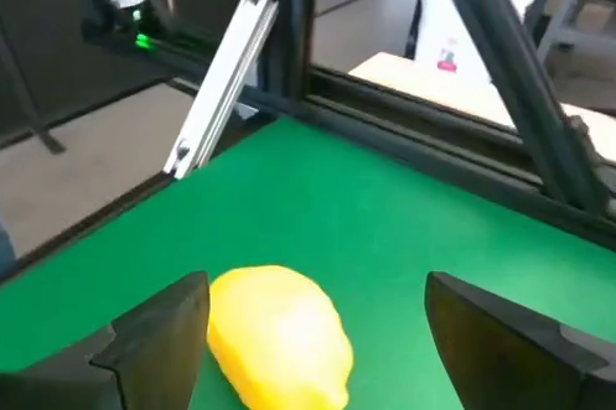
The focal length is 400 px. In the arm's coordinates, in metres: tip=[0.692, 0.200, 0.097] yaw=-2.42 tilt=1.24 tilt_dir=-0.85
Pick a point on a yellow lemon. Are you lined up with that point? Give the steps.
Yellow lemon: pixel (279, 341)
Where the gripper would land, going straight down: (308, 374)
Error right in the image: about -0.011 m
Error up in the image: about 0.009 m
Image right, in the arm's axes = (cos(yaw), sin(yaw)) = (cos(-2.42), sin(-2.42)) = (-0.751, -0.661)
Image up, in the arm's axes = (-sin(yaw), cos(yaw)) = (0.661, -0.751)
Move = error right * image right + error up * image up = -0.011 * (-0.751, -0.661) + 0.009 * (0.661, -0.751) = (0.014, 0.001) m
Target = tip + move = (0.692, 0.200) + (0.014, 0.001) = (0.706, 0.201) m
Distance to move = sqrt(0.014^2 + 0.001^2) = 0.014 m
Lined up (within 0.02 m)? 0.014 < 0.02, so yes
